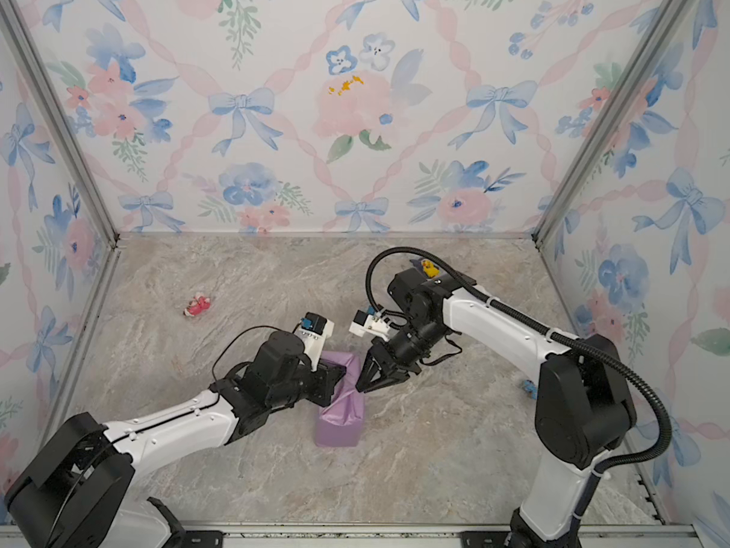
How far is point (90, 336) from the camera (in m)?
1.061
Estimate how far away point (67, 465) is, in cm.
44.7
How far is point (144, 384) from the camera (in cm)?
96.0
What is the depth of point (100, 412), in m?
0.925
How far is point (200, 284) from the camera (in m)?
1.137
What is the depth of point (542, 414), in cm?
52.9
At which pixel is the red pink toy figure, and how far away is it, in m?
(198, 304), 1.062 m
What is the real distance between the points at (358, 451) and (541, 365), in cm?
46.9
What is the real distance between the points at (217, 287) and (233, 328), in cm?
13.4
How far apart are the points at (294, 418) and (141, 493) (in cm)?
31.3
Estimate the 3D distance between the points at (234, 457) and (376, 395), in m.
0.316
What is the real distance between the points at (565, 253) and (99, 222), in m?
1.245
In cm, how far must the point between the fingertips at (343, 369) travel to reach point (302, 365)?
10.9
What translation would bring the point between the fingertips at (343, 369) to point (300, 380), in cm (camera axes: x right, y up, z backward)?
-7.8, 0.4, 10.9
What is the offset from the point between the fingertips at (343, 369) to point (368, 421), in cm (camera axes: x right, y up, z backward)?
6.0, -11.9, -7.8
